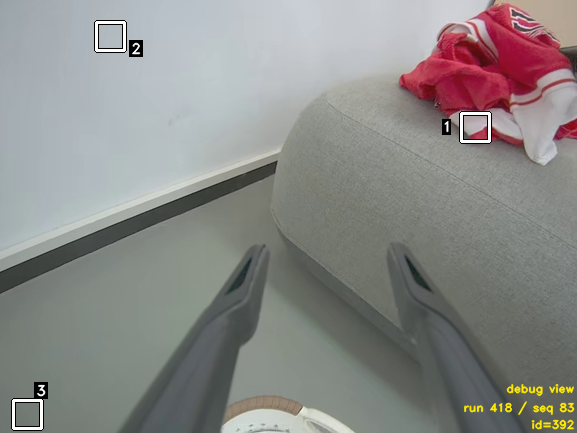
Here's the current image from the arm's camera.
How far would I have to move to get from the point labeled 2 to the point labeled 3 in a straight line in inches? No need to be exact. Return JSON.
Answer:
{"estimate_in": 19}
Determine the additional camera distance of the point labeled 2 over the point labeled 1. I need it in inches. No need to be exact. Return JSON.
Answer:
{"estimate_in": 3}
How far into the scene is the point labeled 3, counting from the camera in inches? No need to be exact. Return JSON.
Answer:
{"estimate_in": 14}
